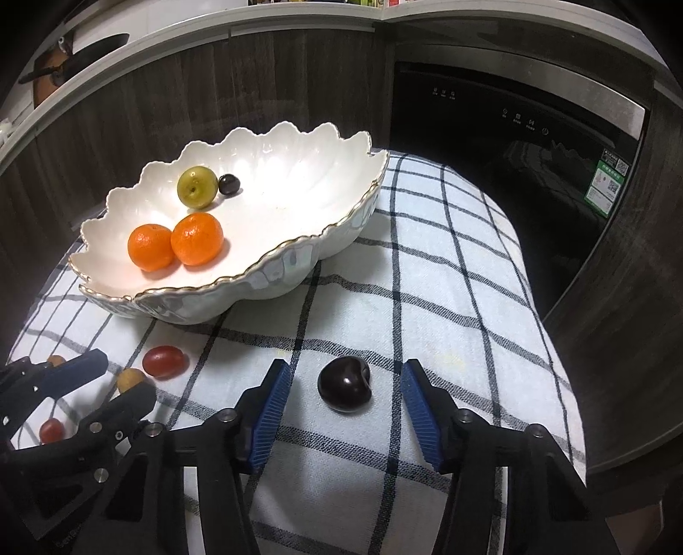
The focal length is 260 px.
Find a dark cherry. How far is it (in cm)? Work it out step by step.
Position in the image: (345, 384)
Opposite edges: (342, 356), (346, 412)
Apparent span = sqrt((346 - 342)^2 + (412 - 356)^2) = 56 px
Actual span ≈ 2.7 cm
Depth = focal length * actual span / apparent span = 260 * 2.7 / 56 = 12.5 cm
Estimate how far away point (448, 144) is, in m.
0.46
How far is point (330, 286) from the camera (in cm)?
18.3
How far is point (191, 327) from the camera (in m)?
0.16
